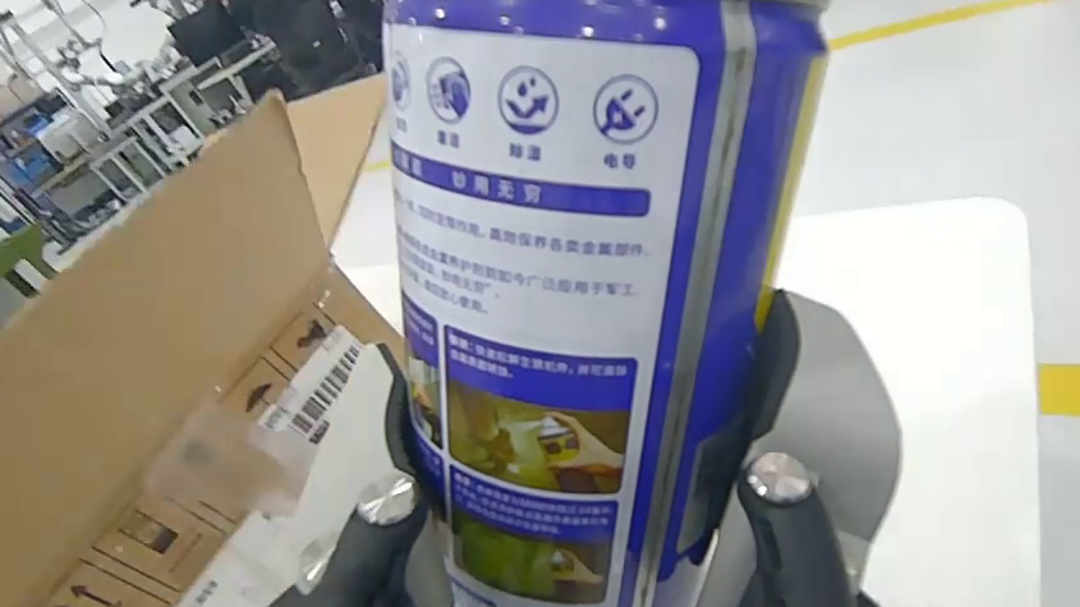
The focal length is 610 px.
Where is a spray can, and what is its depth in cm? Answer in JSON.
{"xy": [605, 49], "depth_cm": 6.5}
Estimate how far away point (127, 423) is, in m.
0.22
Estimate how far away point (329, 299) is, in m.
0.31
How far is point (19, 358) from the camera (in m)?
0.18
